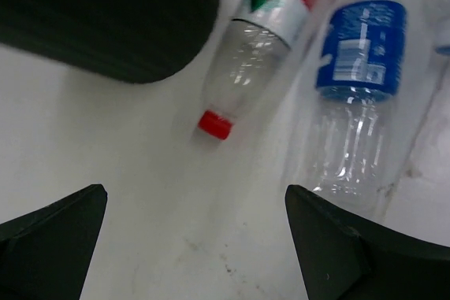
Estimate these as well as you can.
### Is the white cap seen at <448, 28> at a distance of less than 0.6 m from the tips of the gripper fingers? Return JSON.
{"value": true}

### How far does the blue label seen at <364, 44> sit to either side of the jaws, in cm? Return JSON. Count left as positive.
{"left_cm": -12.4}

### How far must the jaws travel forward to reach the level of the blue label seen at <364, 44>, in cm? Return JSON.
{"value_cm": 13.4}

